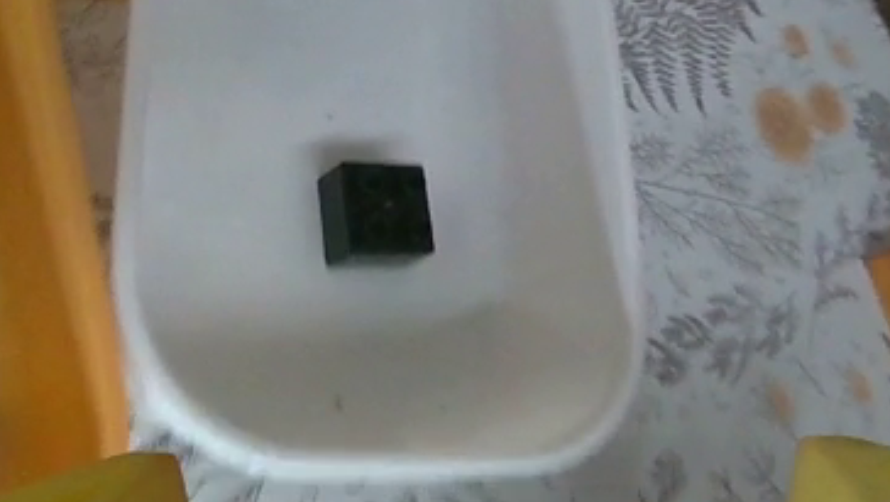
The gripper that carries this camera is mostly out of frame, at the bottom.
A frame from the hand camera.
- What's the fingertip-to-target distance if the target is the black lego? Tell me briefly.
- 221 millimetres, roughly.
